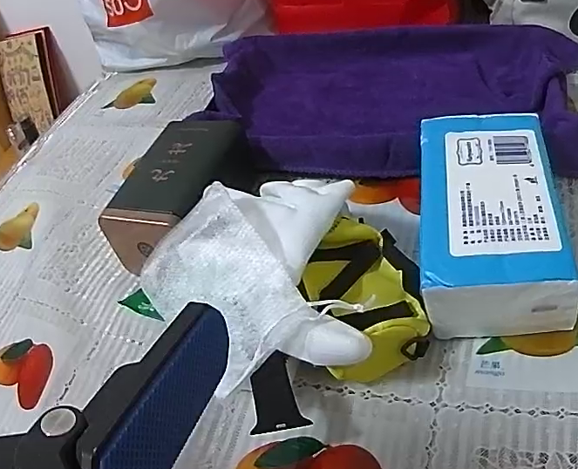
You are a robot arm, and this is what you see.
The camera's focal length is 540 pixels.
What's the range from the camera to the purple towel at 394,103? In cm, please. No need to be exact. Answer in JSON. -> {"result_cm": 51}
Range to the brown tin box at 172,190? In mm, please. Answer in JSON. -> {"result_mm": 389}
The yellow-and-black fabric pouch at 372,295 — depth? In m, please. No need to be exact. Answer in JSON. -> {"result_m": 0.32}
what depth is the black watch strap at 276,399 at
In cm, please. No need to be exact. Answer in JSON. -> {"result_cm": 28}
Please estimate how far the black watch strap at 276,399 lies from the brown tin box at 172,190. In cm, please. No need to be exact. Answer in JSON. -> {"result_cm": 18}
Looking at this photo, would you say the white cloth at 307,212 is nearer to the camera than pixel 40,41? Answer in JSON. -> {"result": true}
